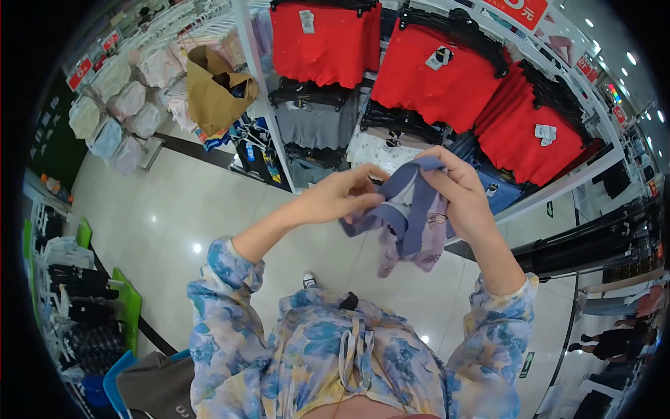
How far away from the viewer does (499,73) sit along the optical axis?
1.038 ft

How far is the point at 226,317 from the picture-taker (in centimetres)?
24.5

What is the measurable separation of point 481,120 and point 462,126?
0.235 feet

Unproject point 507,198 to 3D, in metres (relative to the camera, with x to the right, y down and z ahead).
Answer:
(0.668, -0.096, 0.729)

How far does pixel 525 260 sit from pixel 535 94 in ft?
4.275

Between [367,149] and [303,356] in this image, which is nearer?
[303,356]

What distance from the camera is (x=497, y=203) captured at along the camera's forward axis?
79.6 cm

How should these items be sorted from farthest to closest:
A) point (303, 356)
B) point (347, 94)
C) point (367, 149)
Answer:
1. point (367, 149)
2. point (347, 94)
3. point (303, 356)

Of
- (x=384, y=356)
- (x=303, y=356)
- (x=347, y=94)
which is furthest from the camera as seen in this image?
(x=347, y=94)

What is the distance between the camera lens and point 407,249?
0.918 ft

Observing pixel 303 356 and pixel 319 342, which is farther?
pixel 319 342

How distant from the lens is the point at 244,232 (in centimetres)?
27.0

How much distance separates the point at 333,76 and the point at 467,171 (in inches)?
21.80

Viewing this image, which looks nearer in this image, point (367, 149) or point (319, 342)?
point (319, 342)

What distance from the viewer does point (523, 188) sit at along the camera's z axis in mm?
650

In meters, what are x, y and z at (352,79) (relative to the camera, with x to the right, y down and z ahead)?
(0.006, -0.412, 0.529)

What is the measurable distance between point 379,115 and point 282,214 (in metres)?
0.584

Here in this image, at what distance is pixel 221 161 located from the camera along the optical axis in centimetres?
166.9

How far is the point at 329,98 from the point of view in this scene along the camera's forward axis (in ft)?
2.131

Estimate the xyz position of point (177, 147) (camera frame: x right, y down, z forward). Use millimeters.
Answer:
(-2044, -877, 1813)

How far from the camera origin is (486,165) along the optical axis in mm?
670

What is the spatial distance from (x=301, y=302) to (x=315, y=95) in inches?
25.82

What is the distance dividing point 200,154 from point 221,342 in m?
2.169
